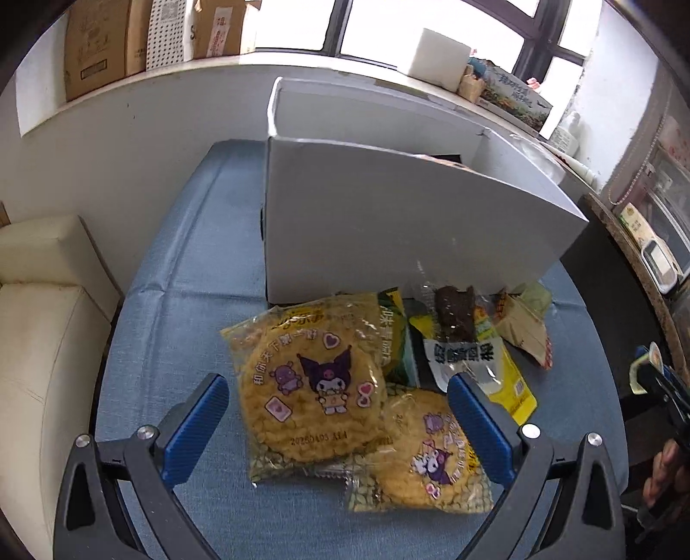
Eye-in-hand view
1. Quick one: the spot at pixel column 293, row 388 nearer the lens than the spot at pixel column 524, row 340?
Yes
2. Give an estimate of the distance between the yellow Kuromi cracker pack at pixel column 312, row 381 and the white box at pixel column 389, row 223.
92 mm
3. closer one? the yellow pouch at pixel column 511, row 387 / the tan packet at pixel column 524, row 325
The yellow pouch
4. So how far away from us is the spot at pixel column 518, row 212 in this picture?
144 mm
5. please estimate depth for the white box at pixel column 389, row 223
140 mm
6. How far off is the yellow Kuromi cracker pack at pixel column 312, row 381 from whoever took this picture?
121 mm
